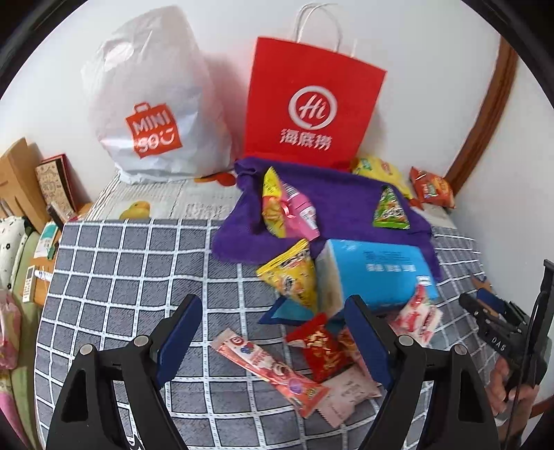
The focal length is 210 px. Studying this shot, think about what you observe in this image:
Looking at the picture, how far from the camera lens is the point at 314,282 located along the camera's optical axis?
221mm

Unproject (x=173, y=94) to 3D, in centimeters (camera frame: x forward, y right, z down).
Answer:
(23.1, -14.3, -21.1)

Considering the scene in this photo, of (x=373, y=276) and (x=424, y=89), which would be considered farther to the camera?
(x=424, y=89)

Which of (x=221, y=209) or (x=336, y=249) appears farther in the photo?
(x=221, y=209)

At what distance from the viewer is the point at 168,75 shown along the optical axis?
0.664 feet

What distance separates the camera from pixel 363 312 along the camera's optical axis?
88 millimetres

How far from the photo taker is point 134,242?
249 mm

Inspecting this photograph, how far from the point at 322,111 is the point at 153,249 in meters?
0.351

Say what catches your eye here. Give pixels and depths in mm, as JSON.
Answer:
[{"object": "white plastic Miniso bag", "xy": [152, 114], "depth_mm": 250}, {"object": "blue tissue pack", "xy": [377, 273], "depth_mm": 218}, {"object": "red packet", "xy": [320, 346], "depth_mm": 190}, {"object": "red paper bag", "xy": [312, 104], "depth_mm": 311}, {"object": "grey checked blanket", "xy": [131, 262], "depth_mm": 234}, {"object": "yellow packet", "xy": [294, 273], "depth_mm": 212}]

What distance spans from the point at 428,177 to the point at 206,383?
0.708 meters

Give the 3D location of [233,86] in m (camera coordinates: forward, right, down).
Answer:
(0.350, -0.080, -0.316)

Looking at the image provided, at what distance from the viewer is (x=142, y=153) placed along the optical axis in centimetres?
29.6

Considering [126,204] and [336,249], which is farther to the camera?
[126,204]

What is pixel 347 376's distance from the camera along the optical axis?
0.592ft

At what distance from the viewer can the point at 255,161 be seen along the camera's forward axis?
1.222 ft

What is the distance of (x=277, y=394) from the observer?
17.0cm

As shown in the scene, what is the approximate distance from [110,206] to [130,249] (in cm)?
13.1

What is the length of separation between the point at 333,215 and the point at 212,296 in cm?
24.4
